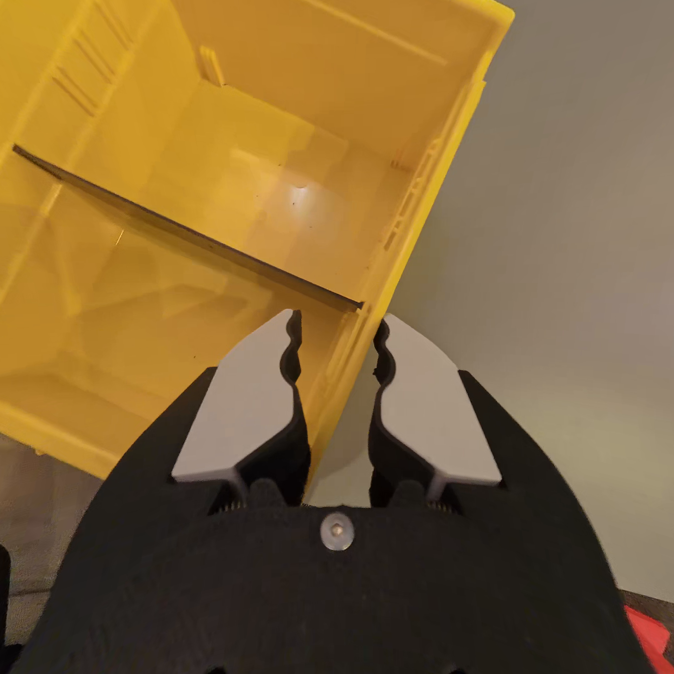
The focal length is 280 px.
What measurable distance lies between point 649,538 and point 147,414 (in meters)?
0.388

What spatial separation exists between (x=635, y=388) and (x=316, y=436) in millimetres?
260

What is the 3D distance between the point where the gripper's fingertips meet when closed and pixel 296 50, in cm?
17.2

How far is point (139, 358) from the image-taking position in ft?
0.693

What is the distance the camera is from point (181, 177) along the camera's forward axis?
0.219m

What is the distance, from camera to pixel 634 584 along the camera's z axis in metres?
0.213

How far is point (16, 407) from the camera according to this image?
0.515 feet

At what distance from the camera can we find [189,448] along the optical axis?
0.218 feet

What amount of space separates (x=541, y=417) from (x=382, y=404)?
0.206 meters

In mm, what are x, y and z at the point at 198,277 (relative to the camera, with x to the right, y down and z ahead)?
(-106, -45, 215)

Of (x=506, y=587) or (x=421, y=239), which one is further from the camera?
(x=421, y=239)

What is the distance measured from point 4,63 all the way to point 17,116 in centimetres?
2.0

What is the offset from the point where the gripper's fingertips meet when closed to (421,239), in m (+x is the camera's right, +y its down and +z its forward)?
(0.067, -0.067, 0.082)

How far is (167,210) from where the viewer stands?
21.7cm

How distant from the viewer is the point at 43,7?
134mm

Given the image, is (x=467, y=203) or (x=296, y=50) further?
(x=467, y=203)

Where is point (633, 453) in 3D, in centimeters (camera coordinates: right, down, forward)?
(22.9, 9.0, 21.8)

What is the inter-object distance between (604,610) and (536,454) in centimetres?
2.8

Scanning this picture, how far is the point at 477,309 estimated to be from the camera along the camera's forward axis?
22.3 cm

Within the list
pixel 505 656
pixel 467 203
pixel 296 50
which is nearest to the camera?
pixel 505 656

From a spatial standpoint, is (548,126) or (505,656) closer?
(505,656)

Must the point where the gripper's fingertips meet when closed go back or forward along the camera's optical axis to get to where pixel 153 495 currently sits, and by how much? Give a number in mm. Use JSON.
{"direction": "back", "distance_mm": 86}

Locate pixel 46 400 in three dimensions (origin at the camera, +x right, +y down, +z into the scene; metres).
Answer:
(-0.180, 0.039, 0.175)

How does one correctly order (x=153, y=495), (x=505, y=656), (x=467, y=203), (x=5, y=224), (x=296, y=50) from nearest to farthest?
(x=505, y=656)
(x=153, y=495)
(x=5, y=224)
(x=296, y=50)
(x=467, y=203)

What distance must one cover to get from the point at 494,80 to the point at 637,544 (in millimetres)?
382

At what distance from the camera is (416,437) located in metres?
0.070

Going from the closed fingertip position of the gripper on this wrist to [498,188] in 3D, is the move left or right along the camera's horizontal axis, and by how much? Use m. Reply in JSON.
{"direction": "right", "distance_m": 0.130}
